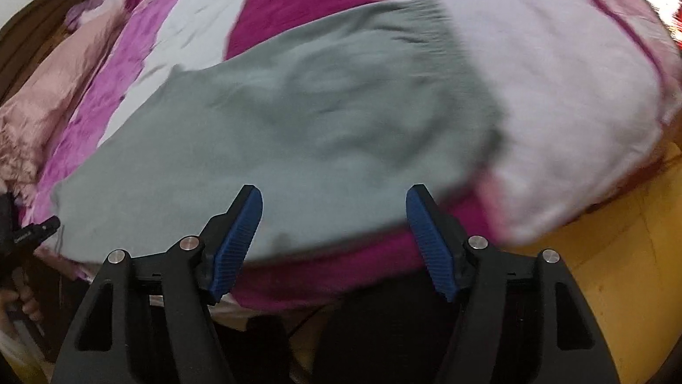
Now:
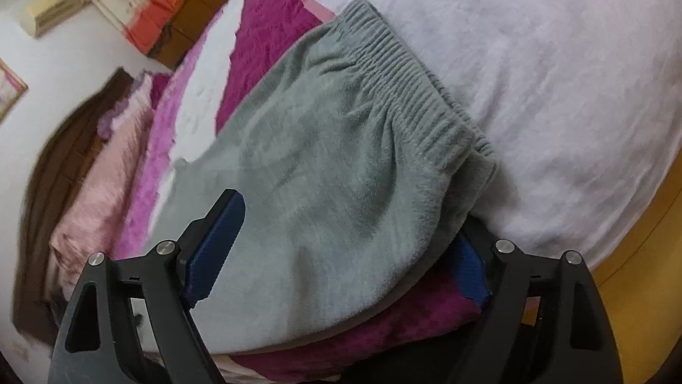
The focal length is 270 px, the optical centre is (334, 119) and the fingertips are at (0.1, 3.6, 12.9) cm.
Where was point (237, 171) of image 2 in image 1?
[271, 90]
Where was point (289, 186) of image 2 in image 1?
[333, 115]
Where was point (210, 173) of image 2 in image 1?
[230, 84]
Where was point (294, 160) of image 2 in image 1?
[347, 95]
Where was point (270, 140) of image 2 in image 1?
[320, 74]
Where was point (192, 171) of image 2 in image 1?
[199, 78]
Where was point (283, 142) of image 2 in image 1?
[337, 79]
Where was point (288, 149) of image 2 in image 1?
[343, 85]
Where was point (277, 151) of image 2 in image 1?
[328, 84]
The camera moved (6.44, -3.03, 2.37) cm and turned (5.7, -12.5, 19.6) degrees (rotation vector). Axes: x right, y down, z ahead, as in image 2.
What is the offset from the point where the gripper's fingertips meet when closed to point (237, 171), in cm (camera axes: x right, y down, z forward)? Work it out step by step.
In image 1: (271, 90)
Lens distortion: small
Corrected for the turn = (271, 90) rotated by (-5.7, 12.5, -19.6) degrees = (329, 129)
Parallax in x = 329 − 237 = 92 px
Pixels from centre = 329 − 334 = -5 px
Depth = (focal length × move right − pixels from centre × move ahead) ÷ parallax = (270 × 6.44 − (-5) × 2.37) ÷ 92 = (1738.8 − (-11.85)) ÷ 92 = 1750.65 ÷ 92 = 19.0 cm
Right of the camera ≈ -7.3 cm
Down from the camera ≈ 3.8 cm
Offset = (right, down, depth) − fingertips = (-7.3, 3.8, 19.0) − (0.1, 3.6, 12.9) = (-7.4, 0.2, 6.1) cm
Between the fingers? no
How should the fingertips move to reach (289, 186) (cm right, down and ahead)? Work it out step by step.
In image 1: (333, 115)
Lens distortion: small
Corrected for the turn = (333, 115) rotated by (-5.7, 12.5, -19.6) degrees = (395, 132)
Parallax in x = 395 − 289 = 106 px
Pixels from centre = 395 − 334 = 61 px
Depth = (focal length × move right − pixels from centre × move ahead) ÷ parallax = (270 × 6.44 − 61 × 2.37) ÷ 106 = (1738.8 − 144.57) ÷ 106 = 1594.23 ÷ 106 = 15.0 cm
Right of the camera ≈ -2.6 cm
Down from the camera ≈ 3.9 cm
Offset = (right, down, depth) − fingertips = (-2.6, 3.9, 15.0) − (0.1, 3.6, 12.9) = (-2.7, 0.3, 2.1) cm
Between the fingers? no
